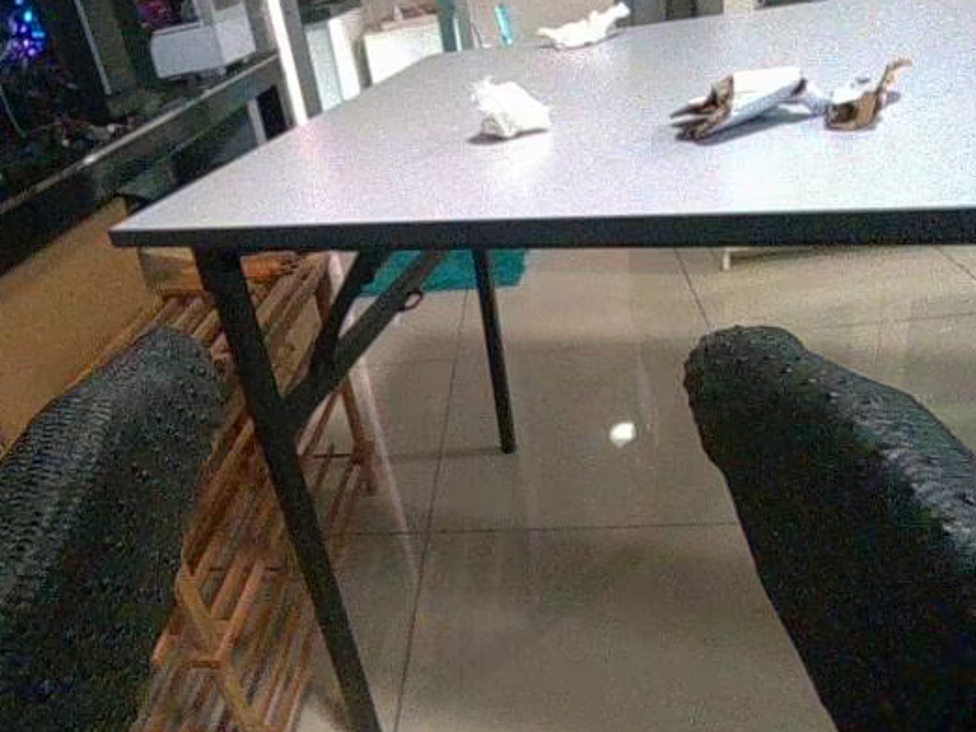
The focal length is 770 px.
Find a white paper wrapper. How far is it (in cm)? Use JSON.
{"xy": [512, 112], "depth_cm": 64.4}
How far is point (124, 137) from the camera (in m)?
1.164
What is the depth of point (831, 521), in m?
0.072
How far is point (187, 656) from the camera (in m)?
0.743
